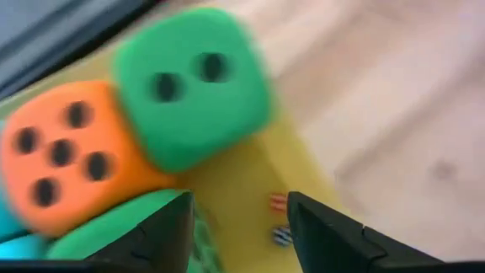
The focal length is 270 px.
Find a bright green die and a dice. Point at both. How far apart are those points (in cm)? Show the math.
Bright green die: at (195, 95), depth ≈ 14.5 cm
Dice: at (76, 168), depth ≈ 14.8 cm
Difference across the image ≈ 7.6 cm
Depth difference = 14.8 - 14.5 = 0.3 cm
Straight-line distance = √(difference across the image² + depth difference²) = √(7.6² + 0.3²) = 7.6 cm
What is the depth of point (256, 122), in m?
0.150
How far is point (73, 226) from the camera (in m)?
0.147
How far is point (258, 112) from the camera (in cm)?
14.8
